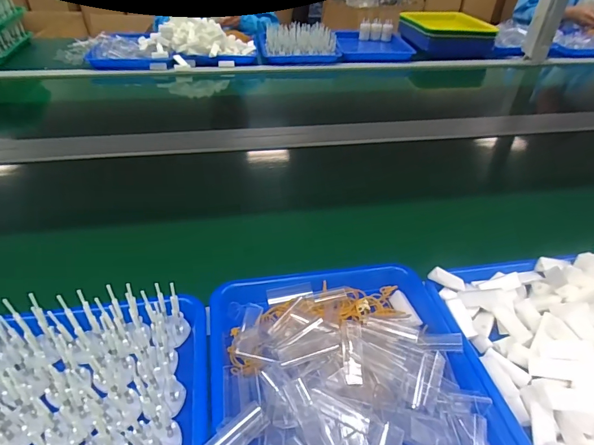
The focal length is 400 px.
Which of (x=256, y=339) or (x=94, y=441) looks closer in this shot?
(x=94, y=441)

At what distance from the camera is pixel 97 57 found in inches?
46.47

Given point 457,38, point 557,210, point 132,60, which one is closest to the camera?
point 557,210

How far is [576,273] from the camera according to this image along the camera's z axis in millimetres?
482

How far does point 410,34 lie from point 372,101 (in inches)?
11.27

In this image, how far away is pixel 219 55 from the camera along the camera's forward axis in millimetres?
1196

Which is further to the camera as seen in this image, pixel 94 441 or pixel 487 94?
pixel 487 94

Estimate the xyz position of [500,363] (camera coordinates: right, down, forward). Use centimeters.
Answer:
(20.8, 14.5, 40.6)

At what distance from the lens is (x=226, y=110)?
1.774 metres

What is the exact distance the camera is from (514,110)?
1459mm

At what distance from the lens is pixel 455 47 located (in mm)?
1366

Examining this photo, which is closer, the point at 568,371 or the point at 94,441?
the point at 94,441

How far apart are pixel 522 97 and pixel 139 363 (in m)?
1.559

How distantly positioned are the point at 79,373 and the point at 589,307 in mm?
514

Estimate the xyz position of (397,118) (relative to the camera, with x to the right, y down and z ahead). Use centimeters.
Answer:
(42.0, -43.2, 165.5)

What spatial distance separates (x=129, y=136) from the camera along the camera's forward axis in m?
1.681

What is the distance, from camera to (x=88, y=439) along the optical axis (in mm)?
334

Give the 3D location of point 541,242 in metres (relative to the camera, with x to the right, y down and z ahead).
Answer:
(0.664, 0.055, 1.080)

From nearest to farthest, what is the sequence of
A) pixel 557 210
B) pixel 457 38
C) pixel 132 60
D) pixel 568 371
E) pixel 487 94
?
pixel 568 371 < pixel 557 210 < pixel 132 60 < pixel 457 38 < pixel 487 94

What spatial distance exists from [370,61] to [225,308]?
119.7cm

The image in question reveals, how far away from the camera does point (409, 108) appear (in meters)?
1.622

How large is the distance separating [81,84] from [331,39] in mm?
1003

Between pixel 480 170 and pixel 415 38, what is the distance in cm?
58.4
